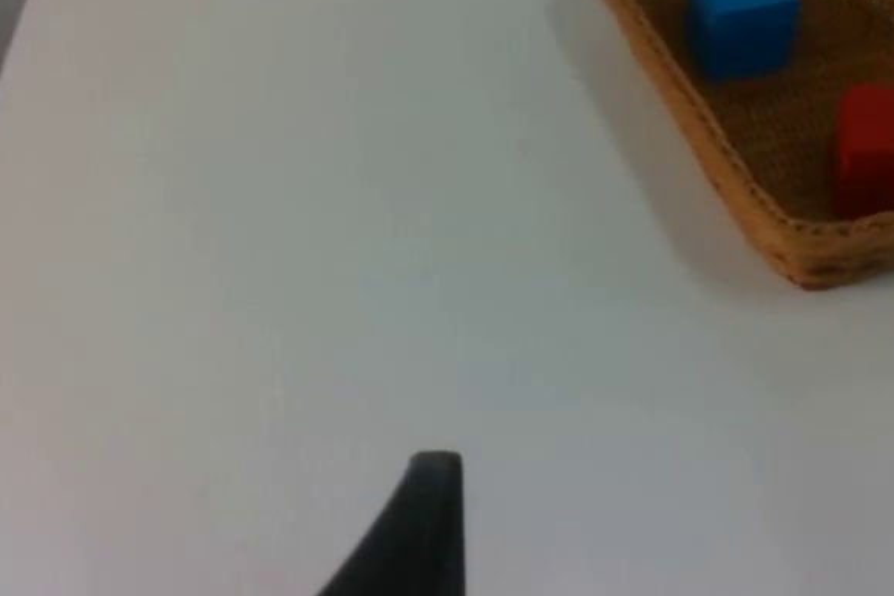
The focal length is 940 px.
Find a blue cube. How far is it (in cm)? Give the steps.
Position in the image: (745, 2)
Edges: (687, 23), (798, 8)
Apparent size = √((798 - 687)² + (23 - 8)²) = 112 px
Actual size ≈ 6.6 cm
Distance = focal length × actual size / apparent size = 940 × 6.6 / 112 = 55.4 cm
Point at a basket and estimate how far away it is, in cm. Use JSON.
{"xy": [888, 5], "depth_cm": 58.7}
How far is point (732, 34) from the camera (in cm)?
55.2
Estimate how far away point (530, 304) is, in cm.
49.1
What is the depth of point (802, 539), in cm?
40.3
